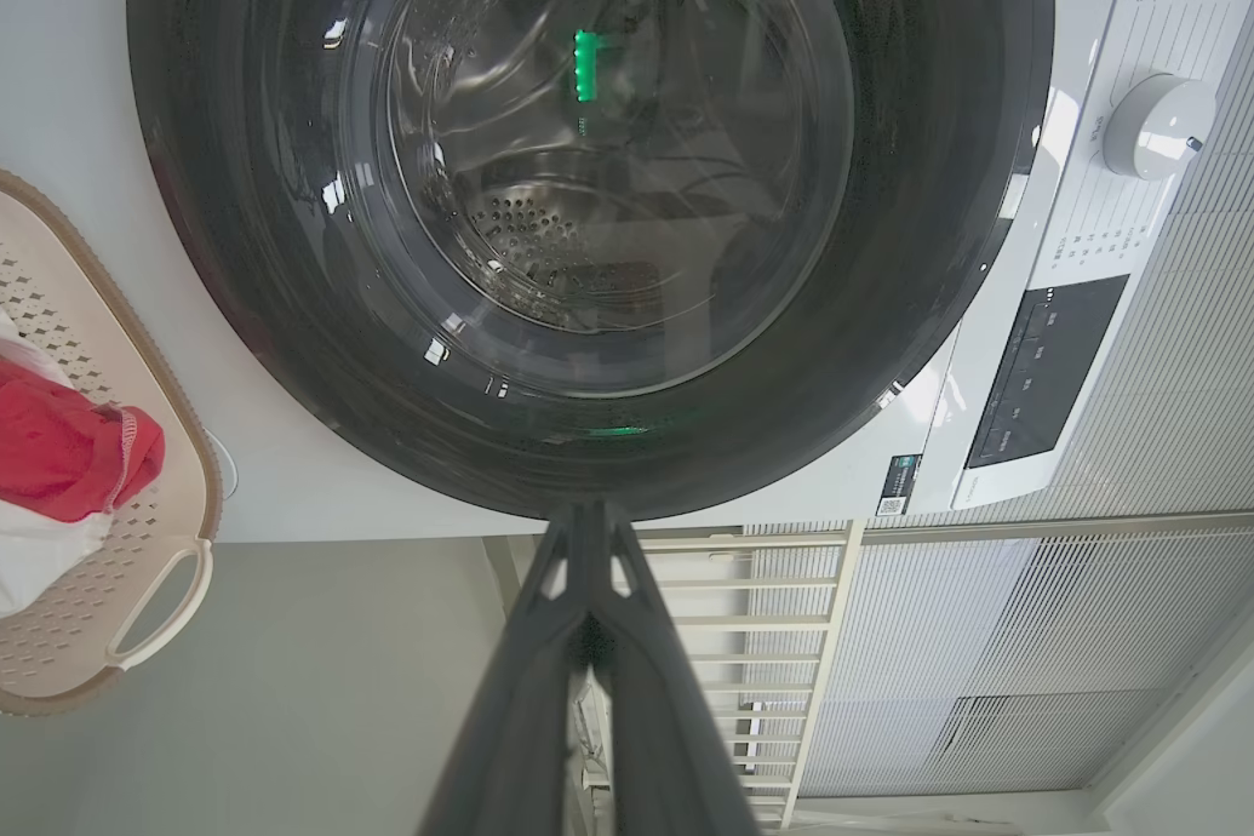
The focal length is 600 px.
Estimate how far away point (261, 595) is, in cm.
72.4
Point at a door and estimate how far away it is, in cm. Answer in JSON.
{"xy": [903, 302], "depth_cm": 35.2}
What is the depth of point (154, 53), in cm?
29.4
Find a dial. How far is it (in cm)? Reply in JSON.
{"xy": [1156, 120], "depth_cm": 31.6}
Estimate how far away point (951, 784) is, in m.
2.33
